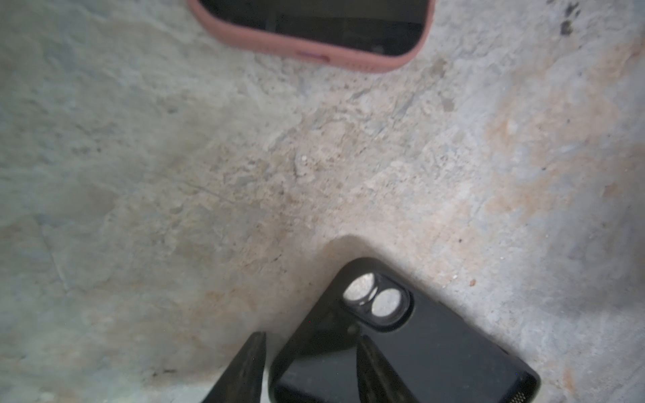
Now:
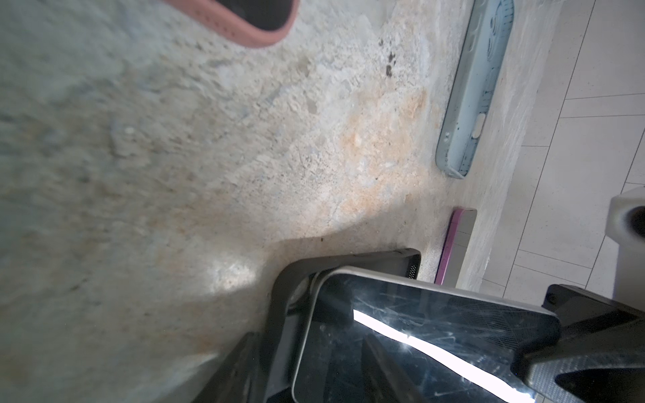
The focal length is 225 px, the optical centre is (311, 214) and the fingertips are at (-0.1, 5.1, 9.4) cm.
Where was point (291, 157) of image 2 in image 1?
[424, 159]
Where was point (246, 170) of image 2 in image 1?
[381, 176]
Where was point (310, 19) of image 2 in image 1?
[447, 19]
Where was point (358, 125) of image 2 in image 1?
[513, 108]
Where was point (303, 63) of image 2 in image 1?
[437, 66]
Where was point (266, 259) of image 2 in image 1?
[398, 255]
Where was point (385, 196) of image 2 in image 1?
[560, 190]
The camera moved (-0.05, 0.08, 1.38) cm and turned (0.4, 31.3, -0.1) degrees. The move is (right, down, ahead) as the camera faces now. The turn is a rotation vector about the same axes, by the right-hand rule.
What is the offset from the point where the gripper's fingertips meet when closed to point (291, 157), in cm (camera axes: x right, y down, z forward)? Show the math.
Same point in image 1: (424, 159)
Lens distortion: small
Corrected for the turn = (424, 159) rotated by (-0.4, -31.3, 0.1) degrees = (293, 166)
Parallax in y = 166 − 157 = 9 px, too small to triangulate
Estimated depth ≈ 8.9 cm
Right of the camera ≈ -0.8 cm
Down from the camera ≈ -2.1 cm
Offset = (right, down, depth) − fingertips = (-0.8, -2.1, 8.9) − (-0.1, 5.1, 9.4) = (-0.7, -7.2, -0.5) cm
Would the fingertips close on that exact spot? no
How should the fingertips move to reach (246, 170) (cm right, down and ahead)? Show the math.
Same point in image 1: (381, 176)
Lens distortion: small
Corrected for the turn = (381, 176) rotated by (-0.4, -31.3, 0.1) degrees = (255, 178)
Parallax in x = 255 − 246 = 9 px, too small to triangulate
Estimated depth ≈ 7.8 cm
Right of the camera = (x − centre x) × depth / focal length = (246 − 311) × 7.8 / 225 = -2.3 cm
Down from the camera = (y − centre y) × depth / focal length = (170 − 214) × 7.8 / 225 = -1.5 cm
Offset = (right, down, depth) − fingertips = (-2.3, -1.5, 7.8) − (-0.1, 5.1, 9.4) = (-2.2, -6.6, -1.6) cm
Would the fingertips close on that exact spot? no
